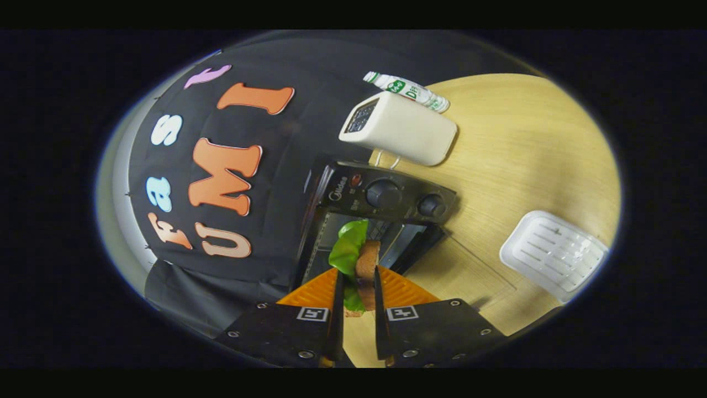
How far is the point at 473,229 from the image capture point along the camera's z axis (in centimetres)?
20.4

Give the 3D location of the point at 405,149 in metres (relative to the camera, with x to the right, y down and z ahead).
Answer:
(0.075, -0.102, 0.265)

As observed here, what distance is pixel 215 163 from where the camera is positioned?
0.52 metres

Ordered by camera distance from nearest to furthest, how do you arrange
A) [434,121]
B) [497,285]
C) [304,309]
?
[304,309]
[497,285]
[434,121]

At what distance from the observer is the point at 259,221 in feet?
2.40

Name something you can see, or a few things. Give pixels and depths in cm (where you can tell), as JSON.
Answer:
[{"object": "open toaster oven", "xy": [381, 204], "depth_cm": 17.8}, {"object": "sandwich", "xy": [362, 265]}]

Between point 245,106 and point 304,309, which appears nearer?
point 304,309

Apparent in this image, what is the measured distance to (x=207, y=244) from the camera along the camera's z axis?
0.69 m

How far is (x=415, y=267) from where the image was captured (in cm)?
28.5

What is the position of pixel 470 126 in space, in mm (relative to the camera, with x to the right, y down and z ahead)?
(188, -153, 231)

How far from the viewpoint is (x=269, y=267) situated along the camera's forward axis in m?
0.90

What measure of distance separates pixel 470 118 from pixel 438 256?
272 mm

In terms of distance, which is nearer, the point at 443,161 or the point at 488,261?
the point at 488,261

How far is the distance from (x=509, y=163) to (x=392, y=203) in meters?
0.17

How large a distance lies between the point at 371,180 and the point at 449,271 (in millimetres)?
185

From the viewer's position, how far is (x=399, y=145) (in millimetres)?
258

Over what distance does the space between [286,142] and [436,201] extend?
58.9 cm

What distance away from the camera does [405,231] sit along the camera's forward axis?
269 mm
